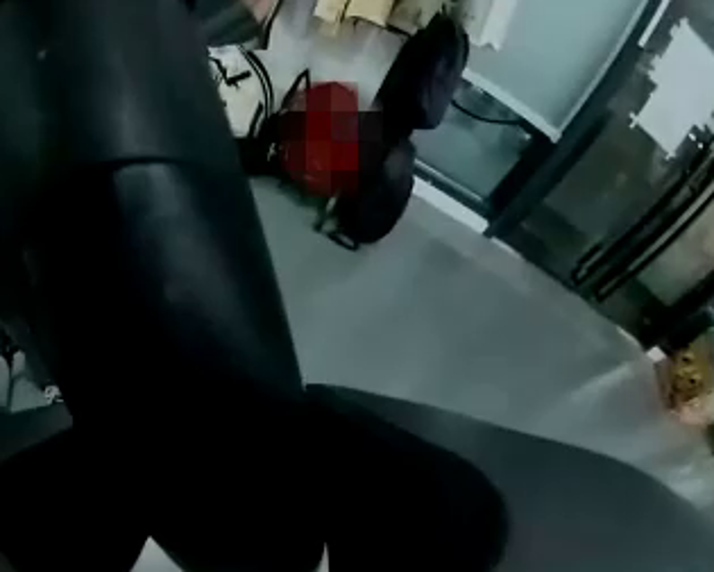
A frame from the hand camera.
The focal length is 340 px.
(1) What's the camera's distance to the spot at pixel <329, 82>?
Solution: 45.5 in.
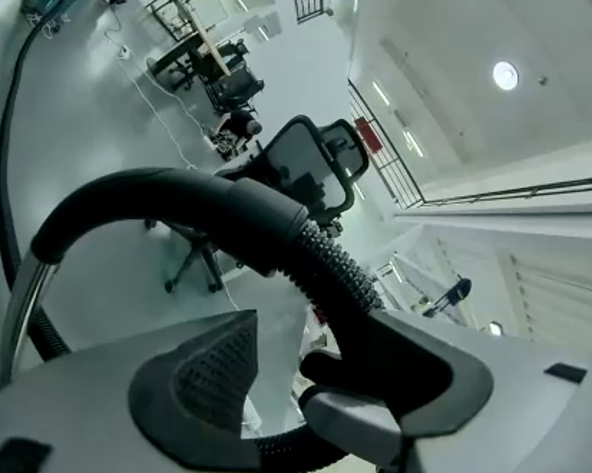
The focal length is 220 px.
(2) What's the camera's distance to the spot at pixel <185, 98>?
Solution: 103.4 in.
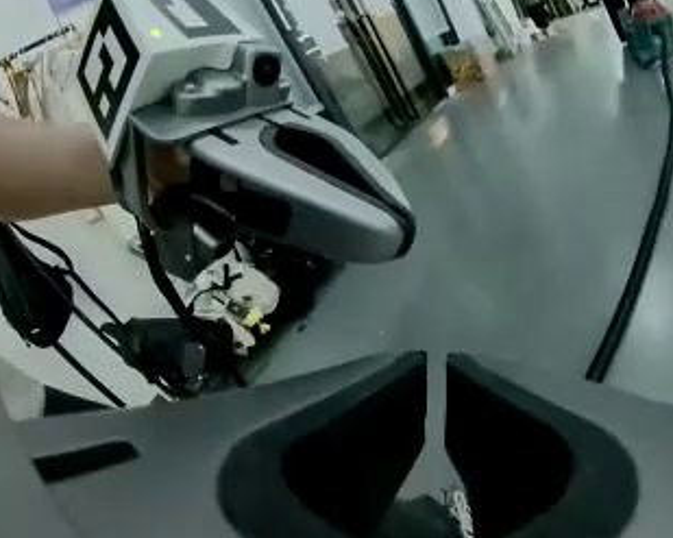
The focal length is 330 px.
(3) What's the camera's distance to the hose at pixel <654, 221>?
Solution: 28.5 in.
